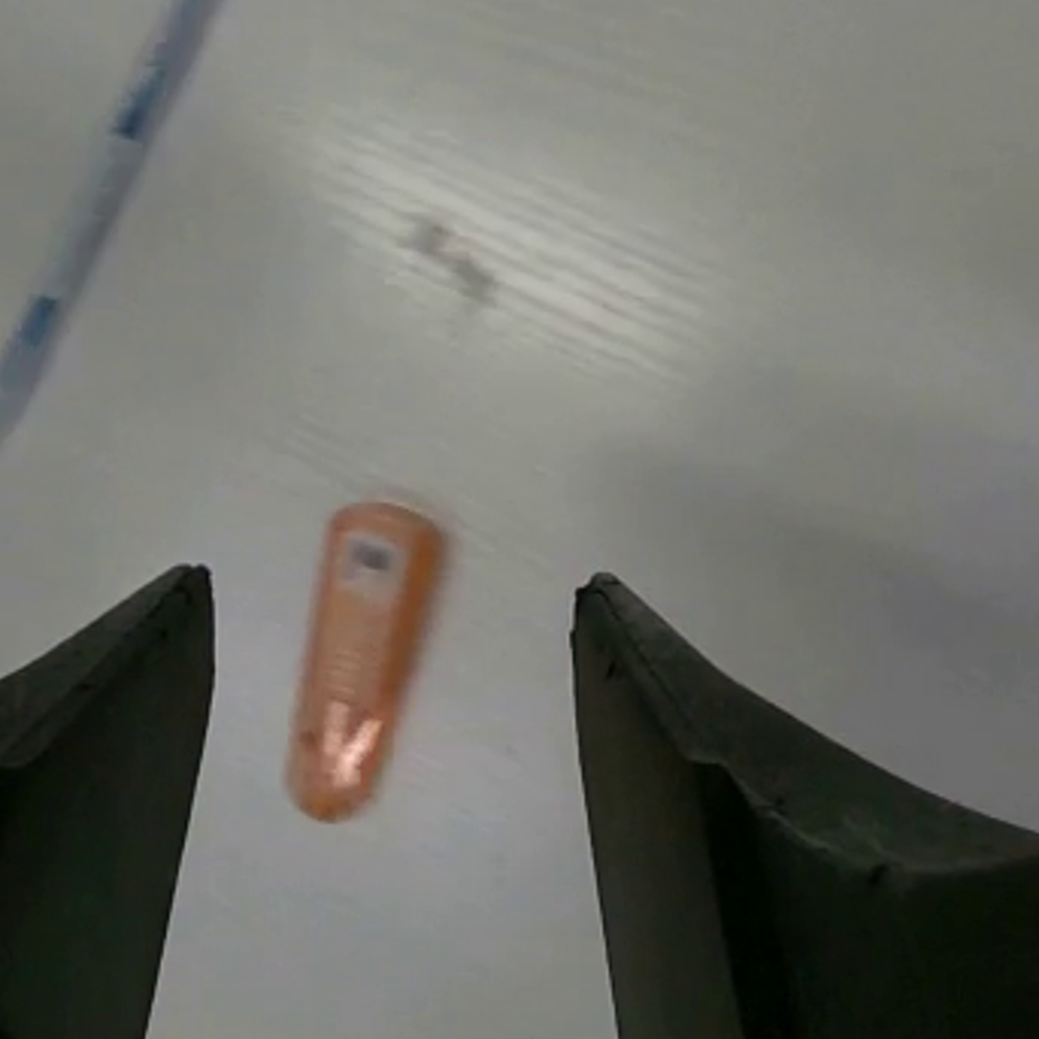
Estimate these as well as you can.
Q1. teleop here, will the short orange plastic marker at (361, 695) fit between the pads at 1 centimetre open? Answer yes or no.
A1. No

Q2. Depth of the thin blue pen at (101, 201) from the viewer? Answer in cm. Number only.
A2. 31.9

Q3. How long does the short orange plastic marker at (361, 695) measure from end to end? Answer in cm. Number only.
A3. 8.6

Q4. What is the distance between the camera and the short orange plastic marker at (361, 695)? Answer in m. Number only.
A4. 0.301

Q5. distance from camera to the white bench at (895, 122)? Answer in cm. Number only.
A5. 25.7

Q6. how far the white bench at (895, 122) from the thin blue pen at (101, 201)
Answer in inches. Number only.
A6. 7.9

